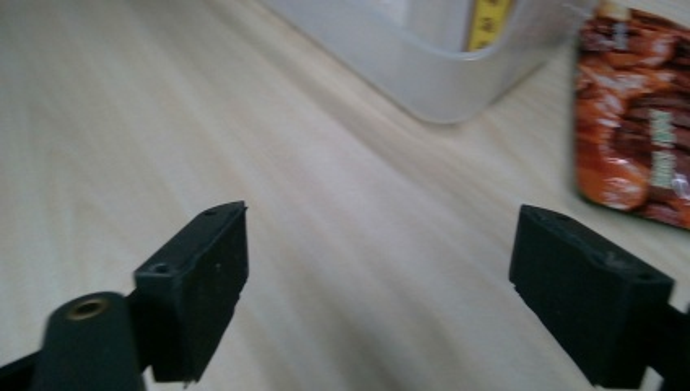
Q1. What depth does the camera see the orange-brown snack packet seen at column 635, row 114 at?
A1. 17.2 centimetres.

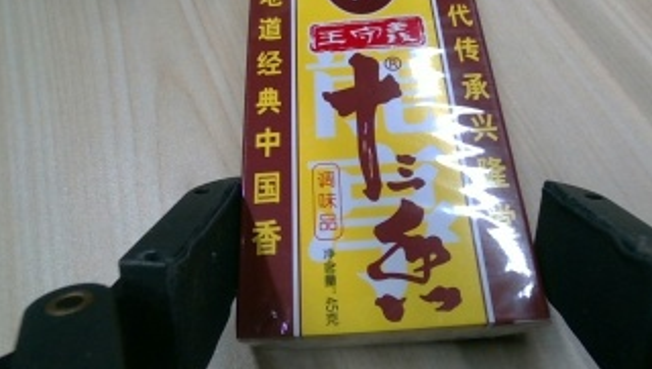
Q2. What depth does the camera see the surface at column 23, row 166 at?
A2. 12.7 centimetres.

